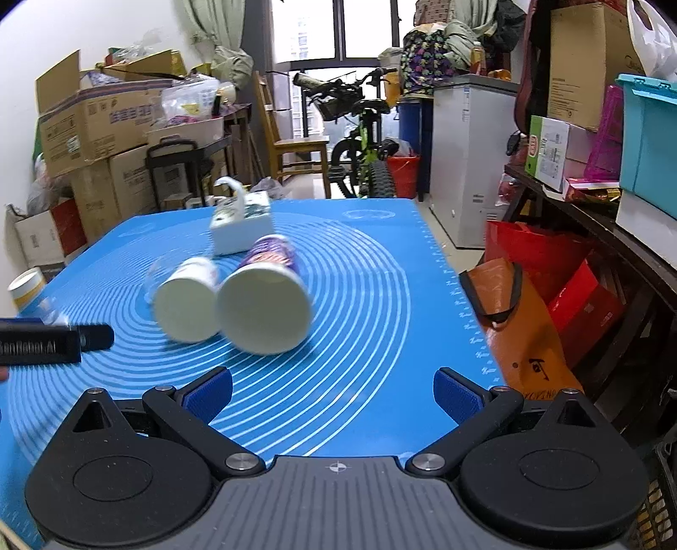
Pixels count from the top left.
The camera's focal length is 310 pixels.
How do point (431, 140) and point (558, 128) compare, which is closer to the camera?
point (558, 128)
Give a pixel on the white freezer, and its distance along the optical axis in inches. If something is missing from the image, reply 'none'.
(469, 156), 45.5 inches
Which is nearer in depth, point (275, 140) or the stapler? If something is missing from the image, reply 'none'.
none
